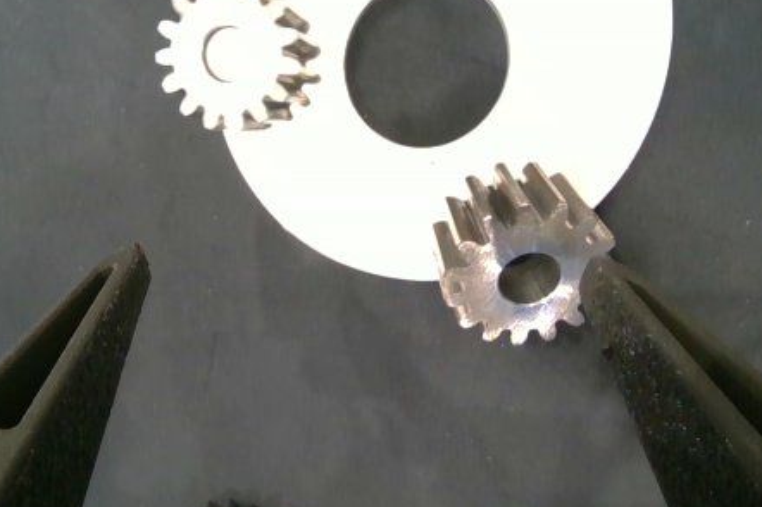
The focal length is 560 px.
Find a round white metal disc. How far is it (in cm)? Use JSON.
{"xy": [350, 188], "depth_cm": 18.6}
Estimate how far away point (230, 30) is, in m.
0.15
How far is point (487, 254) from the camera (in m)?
0.15
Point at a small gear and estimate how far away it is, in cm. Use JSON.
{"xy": [240, 52], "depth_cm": 15.1}
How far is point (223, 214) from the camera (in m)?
0.21
